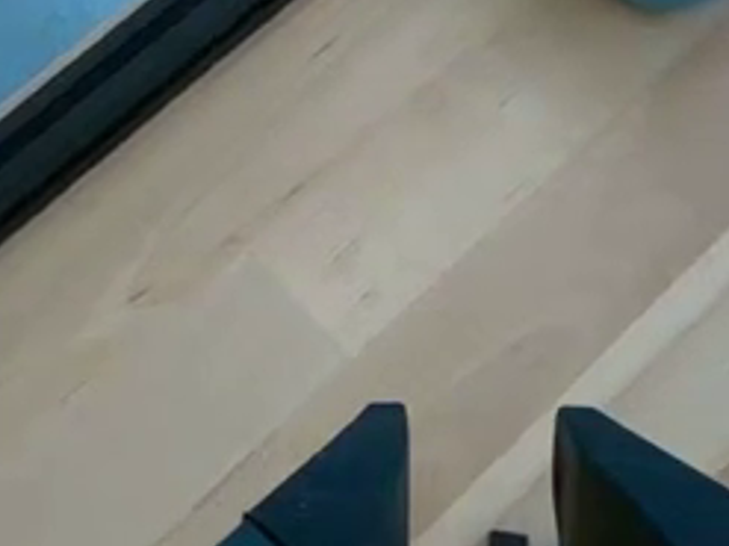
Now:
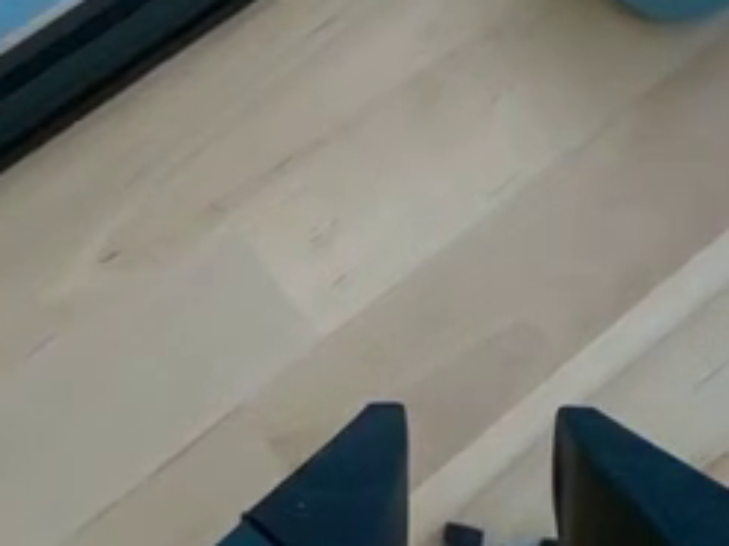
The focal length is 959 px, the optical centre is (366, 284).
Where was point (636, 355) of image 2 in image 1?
[667, 345]
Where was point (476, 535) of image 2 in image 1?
[520, 541]
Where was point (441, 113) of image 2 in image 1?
[449, 122]
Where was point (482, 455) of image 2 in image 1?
[519, 461]
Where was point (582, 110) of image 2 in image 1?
[590, 105]
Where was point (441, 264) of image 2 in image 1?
[463, 272]
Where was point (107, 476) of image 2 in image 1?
[152, 512]
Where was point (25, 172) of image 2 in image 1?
[47, 221]
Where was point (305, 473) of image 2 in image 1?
on the gripper
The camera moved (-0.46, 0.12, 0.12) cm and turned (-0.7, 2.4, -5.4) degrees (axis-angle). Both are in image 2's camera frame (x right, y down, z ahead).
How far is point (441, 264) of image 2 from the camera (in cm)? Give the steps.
In image 1: (463, 272)
Lens distortion: small
Corrected for the turn = (463, 272) rotated by (0.7, -2.4, 5.4) degrees = (424, 268)
Disparity in x = 424 - 441 = -17 px
Pixels from centre = 424 - 366 = 58 px
Depth = (focal length * move right - pixels from centre * move ahead) / disparity = (959 * (-0.46) - 58 * 0.12) / (-17) = (-441.14 - 6.96) / (-17) = -448.1 / (-17) = 26.4 cm
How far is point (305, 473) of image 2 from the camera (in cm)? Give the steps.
In image 1: it moves with the camera, so can't triangulate
Depth: about 8.6 cm
